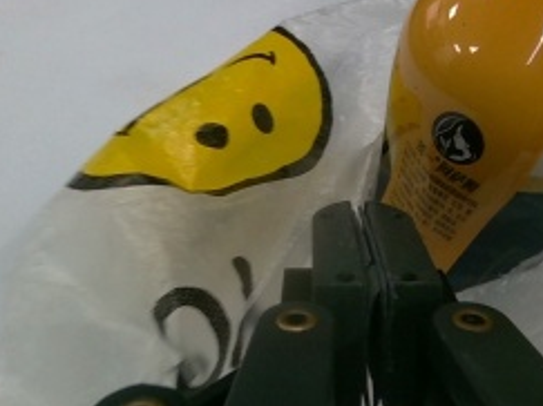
depth order the point at <506, 344> vs the point at <101, 36> - farther ... The point at <101, 36>
range to the point at <470, 163> ... 3.4 inches
the point at <470, 163> to the point at <494, 329> straight line ... 1.3 inches
